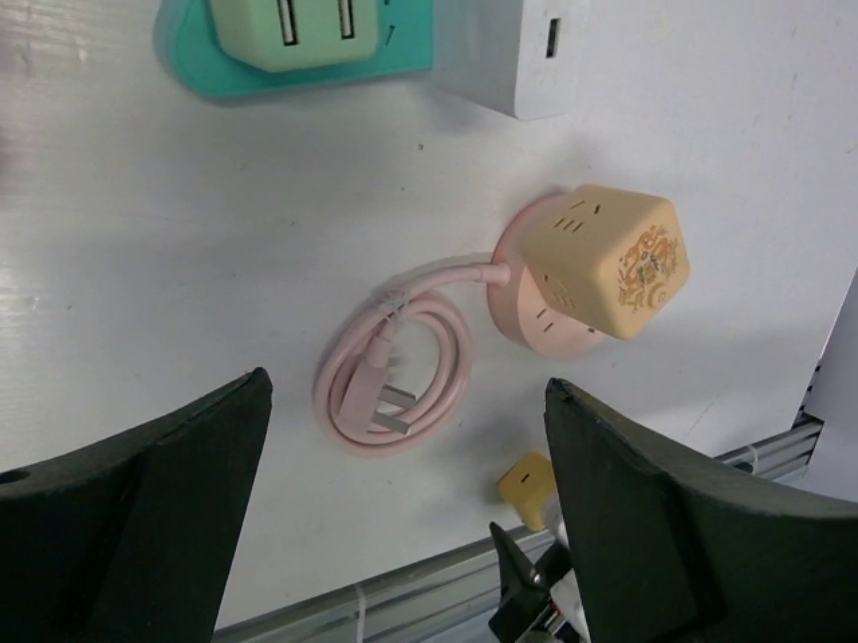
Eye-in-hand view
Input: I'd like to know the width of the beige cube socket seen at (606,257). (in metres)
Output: Somewhere near 0.076 metres.
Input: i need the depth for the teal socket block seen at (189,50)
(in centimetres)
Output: It's 17.3 centimetres away.
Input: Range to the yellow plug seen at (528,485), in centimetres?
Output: Its depth is about 38.0 centimetres.
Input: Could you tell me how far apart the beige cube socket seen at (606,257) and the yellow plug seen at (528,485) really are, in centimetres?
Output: About 20.3 centimetres, straight-line.
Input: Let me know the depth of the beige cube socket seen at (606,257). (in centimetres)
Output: Somewhere near 24.0 centimetres.
